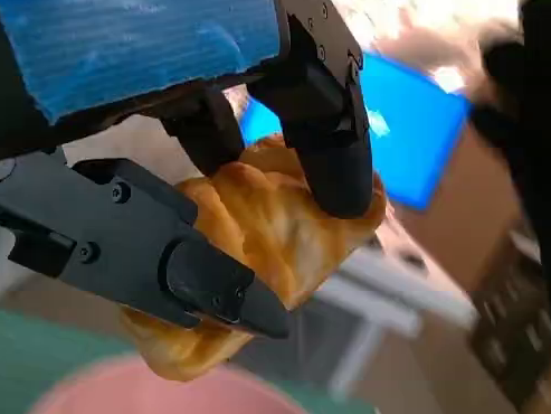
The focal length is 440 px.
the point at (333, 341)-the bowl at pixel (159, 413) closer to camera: The bowl at pixel (159, 413).
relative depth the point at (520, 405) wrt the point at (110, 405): 100.5 inches.
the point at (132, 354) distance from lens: 18.1 inches.
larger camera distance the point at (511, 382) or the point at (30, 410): The point at (511, 382).
